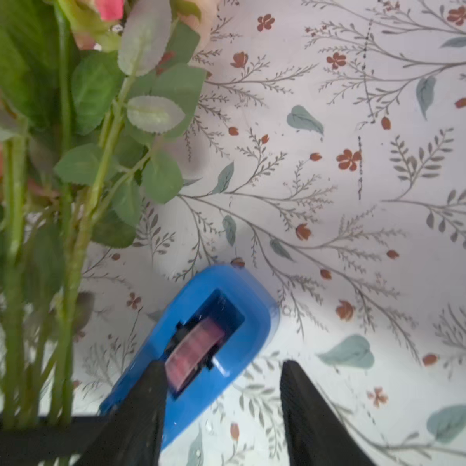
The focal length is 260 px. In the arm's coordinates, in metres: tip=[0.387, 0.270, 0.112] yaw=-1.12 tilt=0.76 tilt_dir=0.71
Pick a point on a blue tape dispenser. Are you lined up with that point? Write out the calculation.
Blue tape dispenser: pixel (217, 324)
Where the gripper would land if it went straight down: (244, 354)
Gap right in the image ≈ -0.017 m
Gap up in the image ≈ 0.014 m
Image right, in the arm's axes = (cos(yaw), sin(yaw)) = (cos(-1.12), sin(-1.12)) = (0.436, -0.900)
Image up, in the arm's axes = (-sin(yaw), cos(yaw)) = (0.900, 0.436)
Move = gap right × image right + gap up × image up = -0.017 × (0.436, -0.900) + 0.014 × (0.900, 0.436) = (0.005, 0.021) m
Goal = tip + move = (0.387, 0.270) + (0.005, 0.021) = (0.392, 0.291) m
Length of the move = √(0.005² + 0.021²) = 0.022 m
Lined up (within 0.02 m)? 0.022 ≥ 0.02, so no
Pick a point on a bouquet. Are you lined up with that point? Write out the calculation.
Bouquet: pixel (41, 154)
Where the gripper would land if it went straight down: (244, 354)
Gap right in the image ≈ -0.095 m
Gap up in the image ≈ 0.091 m
Image right, in the arm's axes = (cos(yaw), sin(yaw)) = (cos(-1.12), sin(-1.12)) = (0.436, -0.900)
Image up, in the arm's axes = (-sin(yaw), cos(yaw)) = (0.900, 0.436)
Move = gap right × image right + gap up × image up = -0.095 × (0.436, -0.900) + 0.091 × (0.900, 0.436) = (0.040, 0.125) m
Goal = tip + move = (0.387, 0.270) + (0.040, 0.125) = (0.427, 0.395) m
Length of the move = √(0.040² + 0.125²) = 0.131 m
Lined up (within 0.02 m)? 0.131 ≥ 0.02, so no
